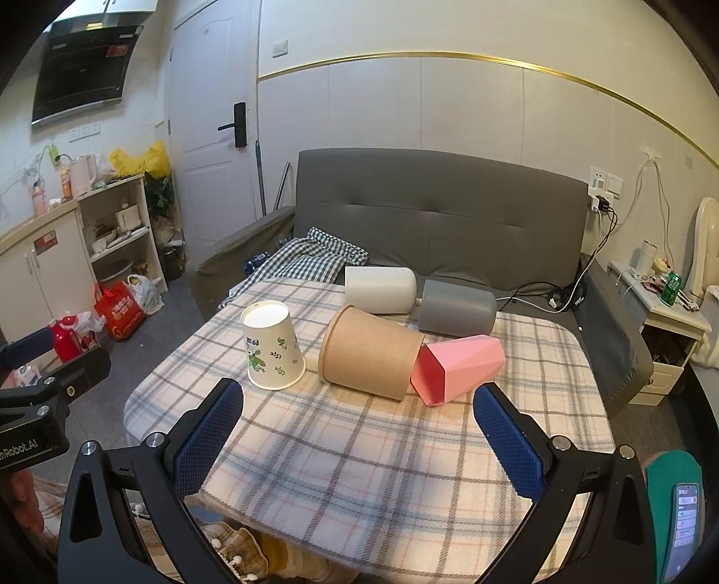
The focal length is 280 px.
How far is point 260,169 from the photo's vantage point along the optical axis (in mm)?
1091

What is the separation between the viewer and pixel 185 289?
159.5 centimetres

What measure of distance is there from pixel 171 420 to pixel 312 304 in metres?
0.28

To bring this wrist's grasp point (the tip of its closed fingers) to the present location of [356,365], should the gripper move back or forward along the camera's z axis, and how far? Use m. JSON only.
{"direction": "forward", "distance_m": 0.128}

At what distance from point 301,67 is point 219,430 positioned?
1401mm

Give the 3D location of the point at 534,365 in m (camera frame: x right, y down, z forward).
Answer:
(0.238, 0.087, 0.317)

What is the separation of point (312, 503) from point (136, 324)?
1.57 metres

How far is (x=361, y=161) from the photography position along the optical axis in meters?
0.97

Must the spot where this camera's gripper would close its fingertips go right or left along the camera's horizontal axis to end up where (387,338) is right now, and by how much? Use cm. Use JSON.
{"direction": "right", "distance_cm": 2.5}

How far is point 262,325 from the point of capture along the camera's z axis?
26.6 cm

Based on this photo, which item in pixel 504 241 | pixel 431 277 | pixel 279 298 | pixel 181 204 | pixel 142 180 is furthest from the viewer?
pixel 181 204

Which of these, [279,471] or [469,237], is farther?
[469,237]

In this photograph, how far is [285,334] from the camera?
0.915 feet

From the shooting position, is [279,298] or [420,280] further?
[420,280]

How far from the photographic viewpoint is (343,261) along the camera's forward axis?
92.6 cm

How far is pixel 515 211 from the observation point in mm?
810

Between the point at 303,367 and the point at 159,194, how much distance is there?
1.81m

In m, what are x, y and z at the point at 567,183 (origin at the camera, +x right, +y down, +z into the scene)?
(0.721, -0.410, 0.693)

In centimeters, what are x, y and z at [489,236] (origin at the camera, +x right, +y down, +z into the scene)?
(45.4, -23.0, 87.8)

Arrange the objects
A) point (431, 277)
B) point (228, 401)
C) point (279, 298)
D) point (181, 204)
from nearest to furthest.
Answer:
point (228, 401) < point (279, 298) < point (431, 277) < point (181, 204)

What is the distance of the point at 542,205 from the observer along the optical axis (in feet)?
2.49

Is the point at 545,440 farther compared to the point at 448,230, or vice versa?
the point at 448,230

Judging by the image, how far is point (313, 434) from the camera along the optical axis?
0.807 feet

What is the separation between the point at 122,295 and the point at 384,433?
5.188ft

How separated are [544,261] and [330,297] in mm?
806

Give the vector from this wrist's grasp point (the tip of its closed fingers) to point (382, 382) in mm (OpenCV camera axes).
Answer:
(21, 40, 125)

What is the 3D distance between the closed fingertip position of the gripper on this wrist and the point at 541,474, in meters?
0.09
